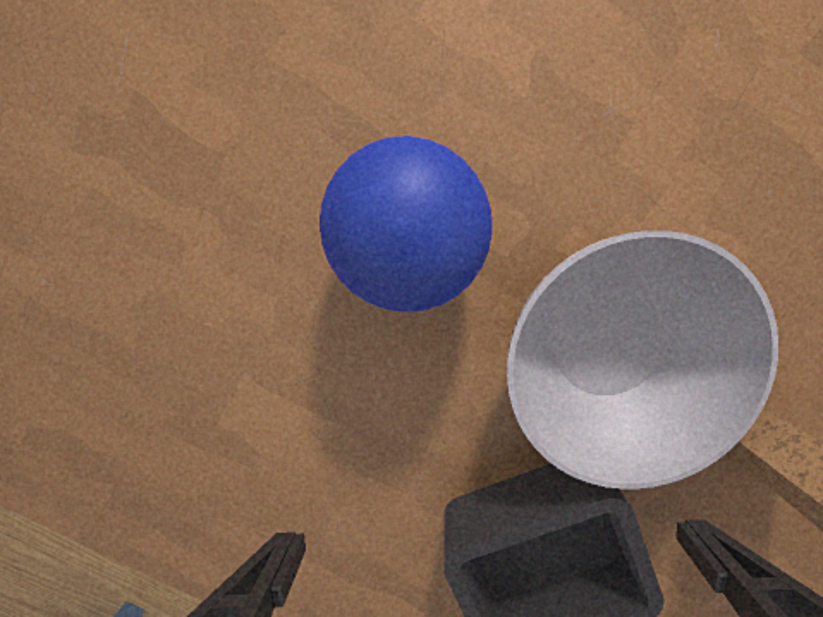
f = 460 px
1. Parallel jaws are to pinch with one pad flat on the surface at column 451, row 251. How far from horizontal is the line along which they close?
56°.
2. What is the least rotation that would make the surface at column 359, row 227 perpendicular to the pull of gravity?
23°.
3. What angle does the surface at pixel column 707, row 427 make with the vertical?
25°.
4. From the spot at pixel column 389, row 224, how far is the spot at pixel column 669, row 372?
13.1 centimetres.
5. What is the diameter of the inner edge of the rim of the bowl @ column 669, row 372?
8.8 centimetres.
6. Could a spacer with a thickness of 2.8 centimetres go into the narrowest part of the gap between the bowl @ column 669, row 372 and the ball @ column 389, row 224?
No.
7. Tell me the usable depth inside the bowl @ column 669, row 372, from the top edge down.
3.1 centimetres.
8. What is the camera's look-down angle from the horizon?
78°.
